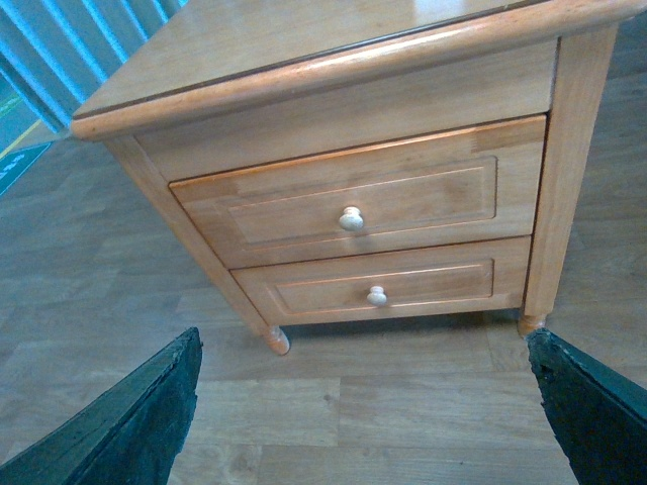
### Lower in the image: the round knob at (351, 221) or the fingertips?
The fingertips.

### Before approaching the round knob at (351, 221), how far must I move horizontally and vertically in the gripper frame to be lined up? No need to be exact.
Right 2 cm / down 12 cm.

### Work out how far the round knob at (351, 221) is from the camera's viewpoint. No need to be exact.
About 42 cm.

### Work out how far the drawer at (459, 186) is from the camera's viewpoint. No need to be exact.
About 40 cm.

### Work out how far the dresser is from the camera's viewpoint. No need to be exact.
About 39 cm.

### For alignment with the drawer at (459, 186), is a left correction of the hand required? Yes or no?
No.

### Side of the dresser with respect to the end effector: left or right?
Right.

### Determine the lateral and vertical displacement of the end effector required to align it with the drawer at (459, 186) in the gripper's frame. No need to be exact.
Right 12 cm / down 8 cm.

